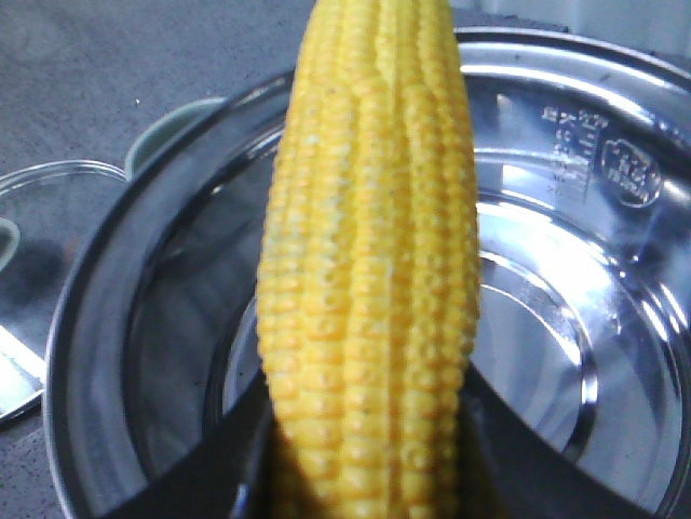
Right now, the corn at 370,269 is 44 mm from the gripper tips.
